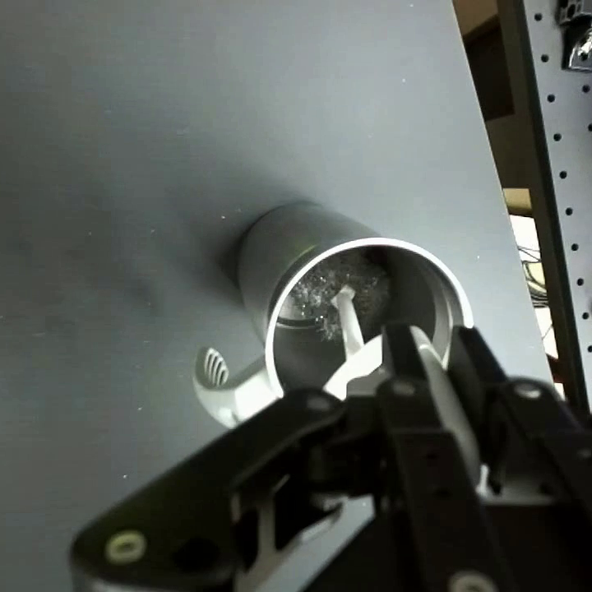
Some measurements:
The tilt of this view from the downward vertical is 12 deg.
